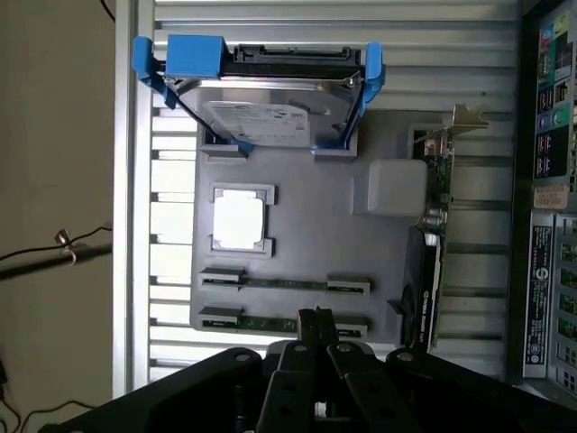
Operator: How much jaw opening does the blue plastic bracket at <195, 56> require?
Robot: 1.1 inches
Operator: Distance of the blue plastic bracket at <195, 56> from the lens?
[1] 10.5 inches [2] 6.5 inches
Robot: [2]
